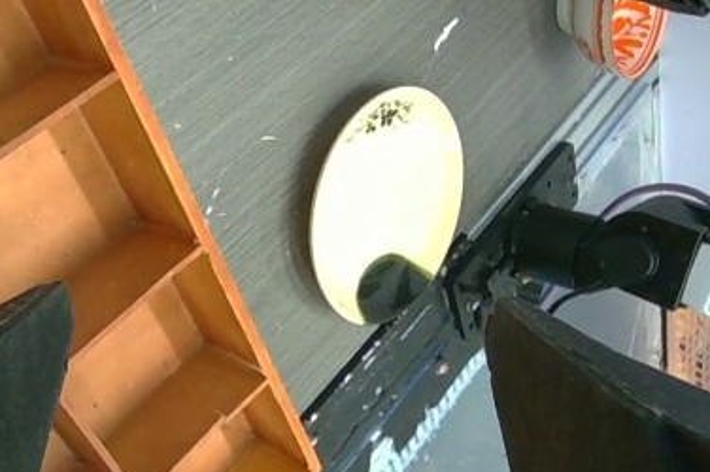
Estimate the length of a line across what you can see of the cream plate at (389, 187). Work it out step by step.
True size ~ 15.0 cm
Edge pixels: (353, 322), (419, 90)
Size in pixels = sqrt((419 - 353)**2 + (322 - 90)**2) = 241 px
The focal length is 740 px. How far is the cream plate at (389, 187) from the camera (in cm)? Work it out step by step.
Distance from the camera = focal length * true size / size in pixels = 740 * 15.0 / 241 = 46.1 cm
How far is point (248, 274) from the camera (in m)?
0.407
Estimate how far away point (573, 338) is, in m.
0.113
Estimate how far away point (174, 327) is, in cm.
37.3
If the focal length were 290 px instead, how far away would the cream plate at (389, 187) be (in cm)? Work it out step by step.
Distance from the camera = focal length * true size / size in pixels = 290 * 15.0 / 241 = 18.0 cm
